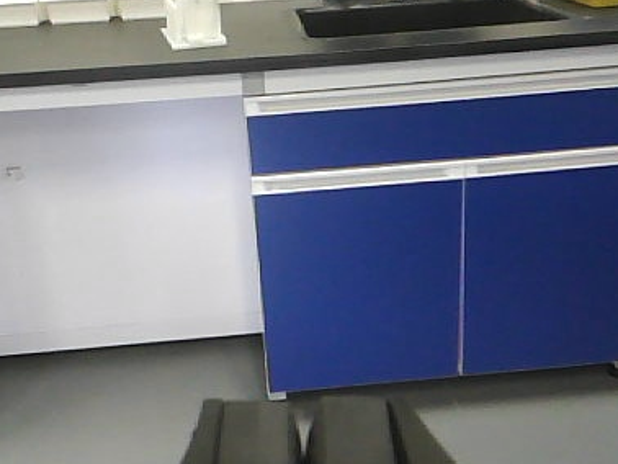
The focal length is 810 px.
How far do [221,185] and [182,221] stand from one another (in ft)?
0.413

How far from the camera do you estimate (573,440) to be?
1548 mm

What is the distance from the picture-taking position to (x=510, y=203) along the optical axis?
4.971 feet

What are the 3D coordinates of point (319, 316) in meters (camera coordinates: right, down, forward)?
(0.021, 0.165, 1.571)

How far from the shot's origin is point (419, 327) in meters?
1.601

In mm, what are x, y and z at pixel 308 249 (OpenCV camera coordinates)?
(-1, 33, 1514)

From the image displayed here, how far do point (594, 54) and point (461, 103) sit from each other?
0.239 m

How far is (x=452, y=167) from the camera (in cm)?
147.7

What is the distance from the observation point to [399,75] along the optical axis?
1.397 metres

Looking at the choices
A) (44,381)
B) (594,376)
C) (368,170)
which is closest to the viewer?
(368,170)

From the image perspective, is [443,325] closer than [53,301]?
Yes

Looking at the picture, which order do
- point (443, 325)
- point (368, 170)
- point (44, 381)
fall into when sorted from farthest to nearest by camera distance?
point (44, 381) > point (443, 325) > point (368, 170)

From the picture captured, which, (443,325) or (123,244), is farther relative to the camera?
(123,244)

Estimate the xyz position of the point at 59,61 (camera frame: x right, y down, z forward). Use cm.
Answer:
(-43.4, -29.8, 141.7)

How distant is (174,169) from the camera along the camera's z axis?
179.6cm

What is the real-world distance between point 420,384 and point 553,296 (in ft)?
1.136

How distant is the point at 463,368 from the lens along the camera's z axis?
164.7cm

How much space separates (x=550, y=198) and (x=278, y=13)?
0.721m

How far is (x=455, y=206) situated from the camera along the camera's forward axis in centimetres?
150.7

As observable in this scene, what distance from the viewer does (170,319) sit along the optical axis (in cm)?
194.2

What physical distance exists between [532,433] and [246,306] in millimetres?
723

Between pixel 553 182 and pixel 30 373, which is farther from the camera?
pixel 30 373

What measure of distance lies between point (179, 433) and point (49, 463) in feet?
0.839
